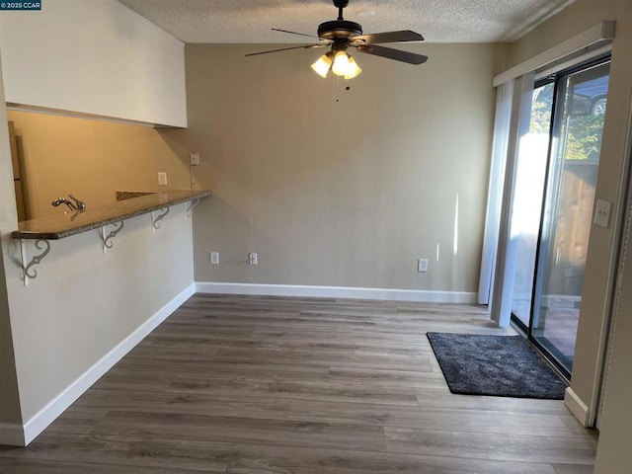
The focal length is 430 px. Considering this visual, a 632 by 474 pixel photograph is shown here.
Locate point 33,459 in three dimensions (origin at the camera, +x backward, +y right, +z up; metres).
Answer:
(-2.08, -1.36, -1.07)

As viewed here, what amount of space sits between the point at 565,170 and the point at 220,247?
3.15 meters

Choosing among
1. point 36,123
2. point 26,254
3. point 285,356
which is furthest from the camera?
point 36,123

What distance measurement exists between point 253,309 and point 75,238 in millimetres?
1900

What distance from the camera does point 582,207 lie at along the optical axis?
9.52 feet

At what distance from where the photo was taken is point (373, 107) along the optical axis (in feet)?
13.4

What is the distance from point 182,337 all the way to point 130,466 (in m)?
1.47

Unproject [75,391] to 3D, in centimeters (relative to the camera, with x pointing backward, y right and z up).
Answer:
(-258, -143, -92)

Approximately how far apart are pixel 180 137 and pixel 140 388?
2479 mm

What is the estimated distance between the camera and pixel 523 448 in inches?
87.0

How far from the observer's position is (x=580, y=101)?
9.68ft

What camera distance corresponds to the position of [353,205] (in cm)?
429

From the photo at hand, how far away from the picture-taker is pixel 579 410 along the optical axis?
8.03 ft

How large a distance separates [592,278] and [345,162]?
2406mm

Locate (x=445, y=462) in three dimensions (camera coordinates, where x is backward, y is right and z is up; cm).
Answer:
(-210, 63, -109)

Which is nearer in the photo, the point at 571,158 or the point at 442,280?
the point at 571,158

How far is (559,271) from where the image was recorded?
10.5ft

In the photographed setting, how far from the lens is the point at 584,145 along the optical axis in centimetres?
290

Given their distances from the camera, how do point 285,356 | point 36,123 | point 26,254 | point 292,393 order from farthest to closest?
point 36,123 > point 285,356 > point 292,393 > point 26,254

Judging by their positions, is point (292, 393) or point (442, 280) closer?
point (292, 393)

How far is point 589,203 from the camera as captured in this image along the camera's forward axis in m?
2.82

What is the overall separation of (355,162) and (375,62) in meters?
0.93

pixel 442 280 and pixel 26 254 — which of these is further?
pixel 442 280
